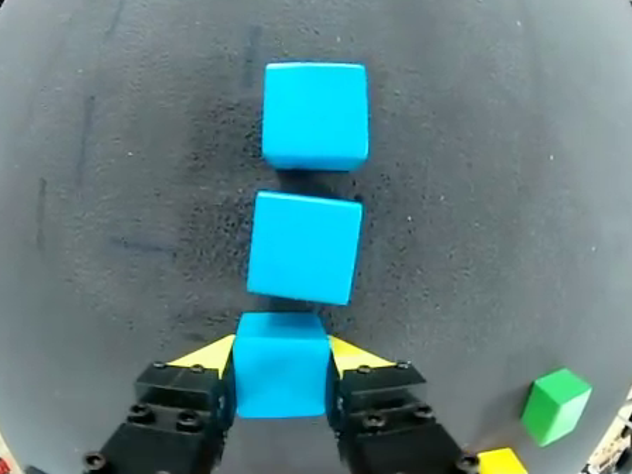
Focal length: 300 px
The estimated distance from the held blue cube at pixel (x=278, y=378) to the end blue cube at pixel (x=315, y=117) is 8.2 cm.
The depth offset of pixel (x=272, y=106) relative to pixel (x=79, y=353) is -3.8 cm.
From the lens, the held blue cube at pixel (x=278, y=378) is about 8.9 cm away.
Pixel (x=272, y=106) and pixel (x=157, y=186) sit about 6.5 cm from each other.
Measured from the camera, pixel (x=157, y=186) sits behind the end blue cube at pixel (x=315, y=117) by 3.0 cm.
